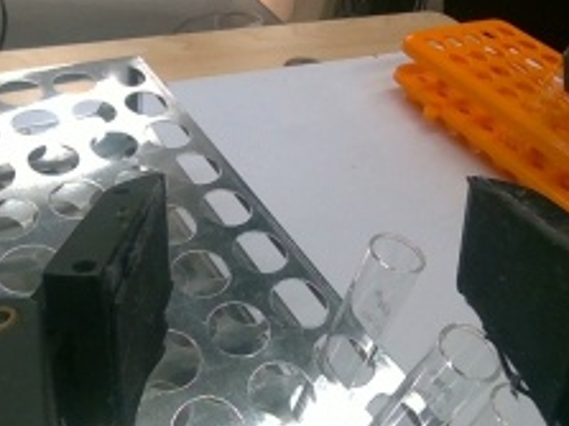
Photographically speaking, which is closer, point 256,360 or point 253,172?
point 256,360

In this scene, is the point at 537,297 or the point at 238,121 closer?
the point at 537,297

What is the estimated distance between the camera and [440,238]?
331 mm

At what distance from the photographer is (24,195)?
0.186m

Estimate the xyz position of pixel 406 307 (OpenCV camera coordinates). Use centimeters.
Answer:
(6.2, 4.8, 28.7)

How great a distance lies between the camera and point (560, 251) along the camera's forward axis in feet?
0.257

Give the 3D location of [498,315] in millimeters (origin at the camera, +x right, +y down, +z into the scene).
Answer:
(35, 17, 93)

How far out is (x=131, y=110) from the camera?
0.763 ft

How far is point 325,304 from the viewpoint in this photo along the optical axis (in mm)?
181

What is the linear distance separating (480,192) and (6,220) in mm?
148

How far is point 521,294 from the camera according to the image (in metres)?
0.087

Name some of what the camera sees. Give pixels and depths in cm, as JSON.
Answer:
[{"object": "metal rack", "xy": [103, 159], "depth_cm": 20.7}]

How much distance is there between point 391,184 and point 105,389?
303mm

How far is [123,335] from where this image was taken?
0.074m

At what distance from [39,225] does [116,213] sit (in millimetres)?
106

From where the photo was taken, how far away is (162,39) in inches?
18.63

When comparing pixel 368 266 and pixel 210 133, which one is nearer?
pixel 368 266

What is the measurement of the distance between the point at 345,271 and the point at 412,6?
4.611 ft
